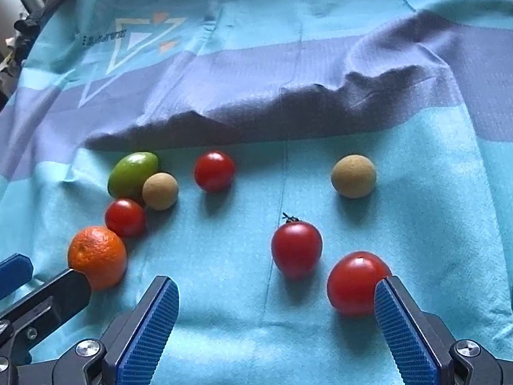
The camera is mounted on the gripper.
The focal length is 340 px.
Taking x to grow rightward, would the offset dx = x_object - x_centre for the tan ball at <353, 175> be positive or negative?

positive

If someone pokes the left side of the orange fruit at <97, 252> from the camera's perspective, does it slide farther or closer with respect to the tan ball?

closer

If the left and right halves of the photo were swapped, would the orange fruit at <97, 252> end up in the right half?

yes

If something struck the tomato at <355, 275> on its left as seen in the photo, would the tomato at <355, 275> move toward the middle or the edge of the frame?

the edge

